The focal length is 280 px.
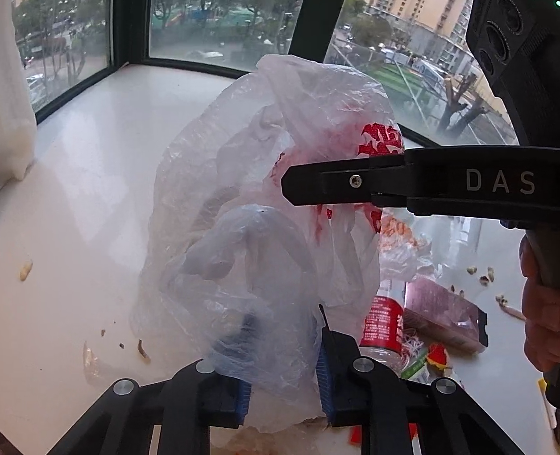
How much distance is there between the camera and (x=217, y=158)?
0.426 ft

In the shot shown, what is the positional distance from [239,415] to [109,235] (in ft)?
1.013

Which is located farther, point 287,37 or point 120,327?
point 287,37

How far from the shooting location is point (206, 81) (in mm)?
587

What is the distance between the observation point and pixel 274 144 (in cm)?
12.2

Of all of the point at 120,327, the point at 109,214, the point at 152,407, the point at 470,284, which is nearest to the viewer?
the point at 152,407

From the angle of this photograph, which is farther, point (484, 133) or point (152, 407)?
point (484, 133)

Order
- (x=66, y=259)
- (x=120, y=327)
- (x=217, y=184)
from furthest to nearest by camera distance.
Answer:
(x=66, y=259) > (x=120, y=327) > (x=217, y=184)

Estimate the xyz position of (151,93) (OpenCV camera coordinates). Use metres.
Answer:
(-0.290, -0.307, 0.517)

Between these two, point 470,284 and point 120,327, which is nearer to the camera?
point 120,327

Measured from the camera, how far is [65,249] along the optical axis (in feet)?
0.876

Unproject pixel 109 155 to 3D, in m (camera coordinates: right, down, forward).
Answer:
(-0.280, -0.123, 0.377)

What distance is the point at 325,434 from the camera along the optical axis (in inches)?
8.29

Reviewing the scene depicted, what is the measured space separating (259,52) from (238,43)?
58 millimetres

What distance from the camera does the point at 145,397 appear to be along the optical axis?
0.203 feet

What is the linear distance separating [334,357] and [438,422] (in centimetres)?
3.9

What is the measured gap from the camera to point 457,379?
0.264m

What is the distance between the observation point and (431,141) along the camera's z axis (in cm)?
59.9

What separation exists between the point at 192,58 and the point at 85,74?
0.295m

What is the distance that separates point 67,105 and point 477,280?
0.925 m

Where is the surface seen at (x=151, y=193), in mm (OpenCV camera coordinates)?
(-177, -49, 347)

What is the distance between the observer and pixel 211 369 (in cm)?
7.4

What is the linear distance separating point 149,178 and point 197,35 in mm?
459
